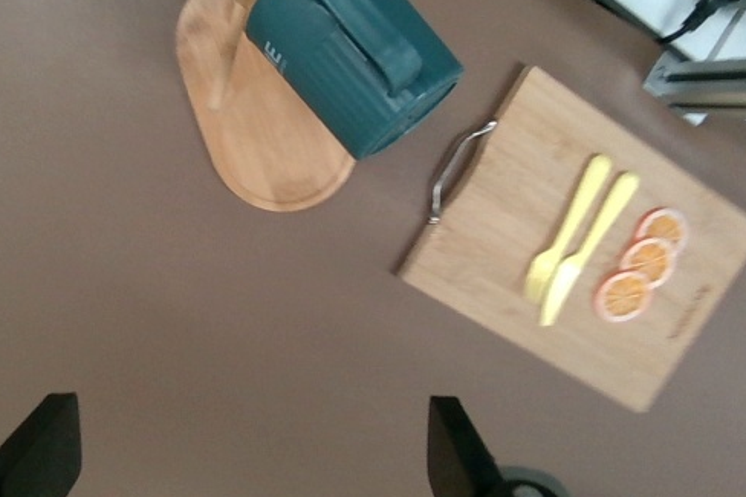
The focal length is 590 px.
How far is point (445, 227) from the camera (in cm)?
57.2
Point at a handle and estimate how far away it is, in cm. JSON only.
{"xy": [627, 184], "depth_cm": 58.8}
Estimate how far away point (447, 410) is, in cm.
14.1
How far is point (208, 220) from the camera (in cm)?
55.3
